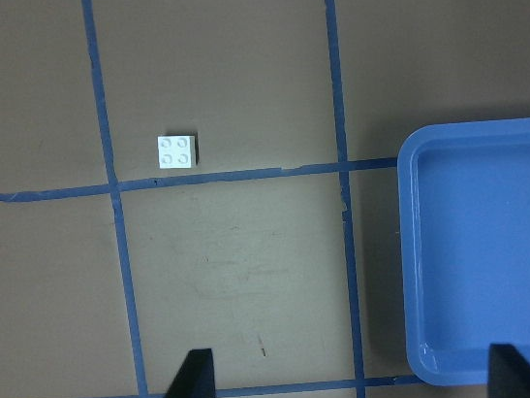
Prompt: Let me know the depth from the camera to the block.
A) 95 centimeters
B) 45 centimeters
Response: B)

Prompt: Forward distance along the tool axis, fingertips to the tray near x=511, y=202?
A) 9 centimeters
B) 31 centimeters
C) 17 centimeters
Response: B)

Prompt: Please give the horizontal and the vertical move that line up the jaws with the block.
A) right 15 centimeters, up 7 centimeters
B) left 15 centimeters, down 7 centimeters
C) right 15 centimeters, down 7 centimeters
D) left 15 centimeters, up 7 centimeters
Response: D)

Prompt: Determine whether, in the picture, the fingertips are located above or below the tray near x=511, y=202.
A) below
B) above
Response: A)

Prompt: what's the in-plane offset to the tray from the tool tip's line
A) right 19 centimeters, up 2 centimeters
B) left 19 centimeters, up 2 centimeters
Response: A)

